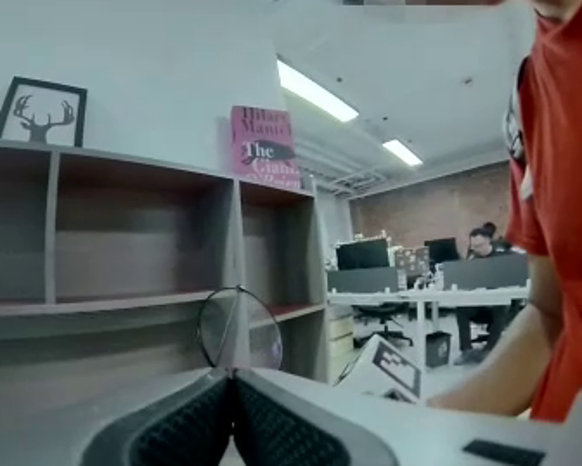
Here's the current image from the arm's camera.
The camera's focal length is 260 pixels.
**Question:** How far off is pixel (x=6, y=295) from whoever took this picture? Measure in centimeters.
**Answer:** 24.5 centimeters

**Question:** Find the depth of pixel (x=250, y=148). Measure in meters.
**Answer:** 0.625 meters

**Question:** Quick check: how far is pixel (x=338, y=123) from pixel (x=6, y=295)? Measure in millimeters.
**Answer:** 3313 millimeters

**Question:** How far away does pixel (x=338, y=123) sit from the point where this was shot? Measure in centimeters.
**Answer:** 306.7 centimeters

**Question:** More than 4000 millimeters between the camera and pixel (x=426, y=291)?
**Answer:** nope

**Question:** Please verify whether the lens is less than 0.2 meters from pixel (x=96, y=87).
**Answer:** nope

